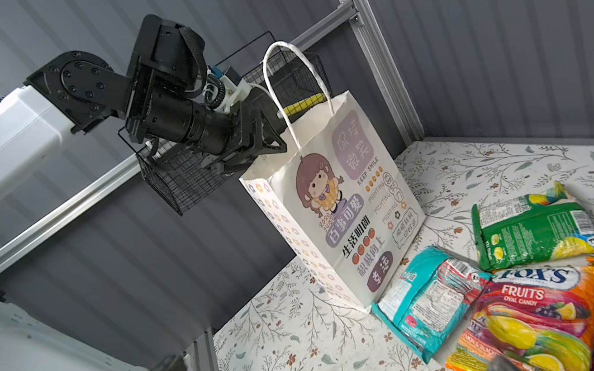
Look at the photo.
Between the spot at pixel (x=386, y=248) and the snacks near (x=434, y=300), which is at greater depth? the spot at pixel (x=386, y=248)
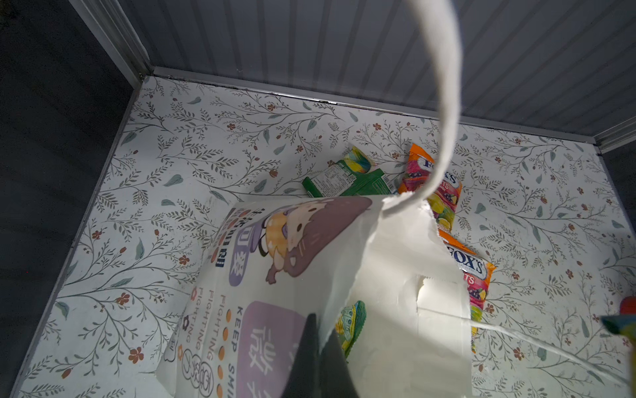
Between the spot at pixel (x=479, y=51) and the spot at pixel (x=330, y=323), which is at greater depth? the spot at pixel (x=479, y=51)
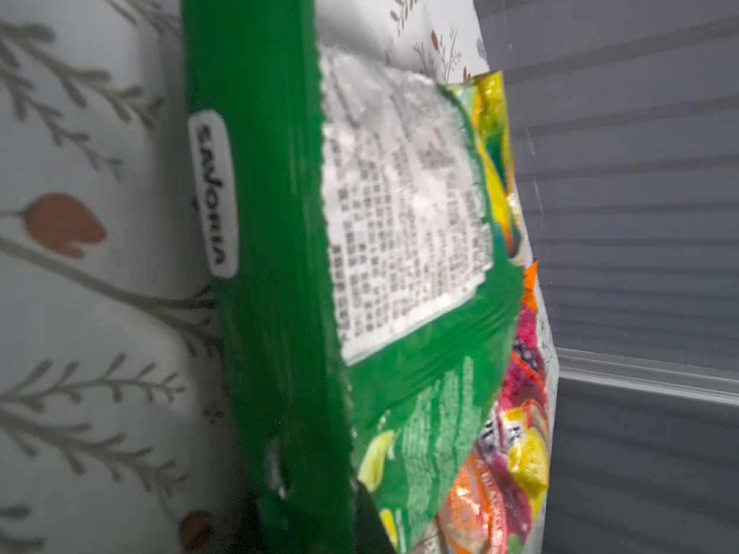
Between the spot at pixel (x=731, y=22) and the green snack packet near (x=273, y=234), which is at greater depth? the spot at pixel (x=731, y=22)
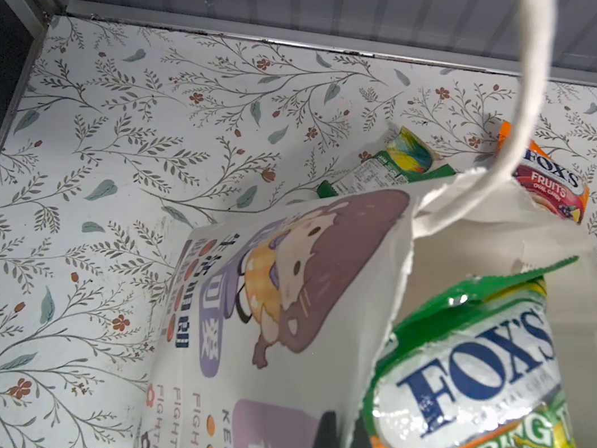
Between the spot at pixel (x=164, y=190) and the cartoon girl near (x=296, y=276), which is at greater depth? the spot at pixel (x=164, y=190)
